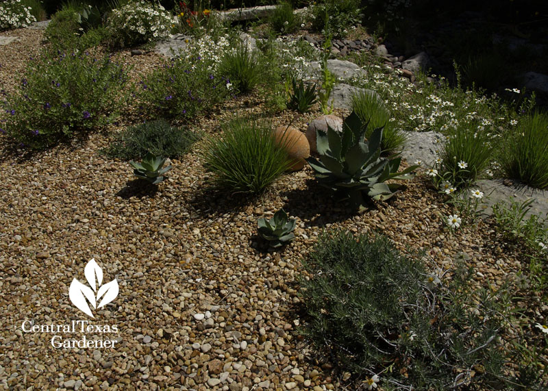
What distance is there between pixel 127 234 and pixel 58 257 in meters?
0.59

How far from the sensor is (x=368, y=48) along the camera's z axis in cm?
803

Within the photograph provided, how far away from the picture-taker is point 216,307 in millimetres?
2916

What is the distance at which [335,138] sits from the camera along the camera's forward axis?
3.51 metres

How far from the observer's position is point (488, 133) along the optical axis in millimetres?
4809

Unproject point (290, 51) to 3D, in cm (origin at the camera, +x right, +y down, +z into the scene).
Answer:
(29, -247, 665)

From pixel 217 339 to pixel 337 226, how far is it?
1440 mm

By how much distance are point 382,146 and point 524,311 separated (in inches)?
85.8

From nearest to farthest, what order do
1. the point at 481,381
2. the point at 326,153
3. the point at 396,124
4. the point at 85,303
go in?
1. the point at 481,381
2. the point at 85,303
3. the point at 326,153
4. the point at 396,124

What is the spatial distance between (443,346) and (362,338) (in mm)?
512

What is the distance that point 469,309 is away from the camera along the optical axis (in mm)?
2758

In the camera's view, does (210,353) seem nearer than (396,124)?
Yes

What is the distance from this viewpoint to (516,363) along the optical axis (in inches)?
89.4

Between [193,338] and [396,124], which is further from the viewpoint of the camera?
[396,124]

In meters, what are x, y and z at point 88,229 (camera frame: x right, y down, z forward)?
(-1.77, 0.33, 3.70)

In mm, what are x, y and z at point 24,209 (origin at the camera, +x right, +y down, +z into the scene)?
(-2572, 141, 3996)

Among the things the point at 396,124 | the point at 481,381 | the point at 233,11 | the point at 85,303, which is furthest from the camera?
the point at 233,11

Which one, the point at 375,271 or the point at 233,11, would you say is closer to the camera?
the point at 375,271

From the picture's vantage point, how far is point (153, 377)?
2508 mm

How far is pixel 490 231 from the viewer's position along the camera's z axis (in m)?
3.48

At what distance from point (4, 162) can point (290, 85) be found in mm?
3768

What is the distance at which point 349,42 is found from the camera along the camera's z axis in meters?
8.10

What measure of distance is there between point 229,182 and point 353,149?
1.25 m
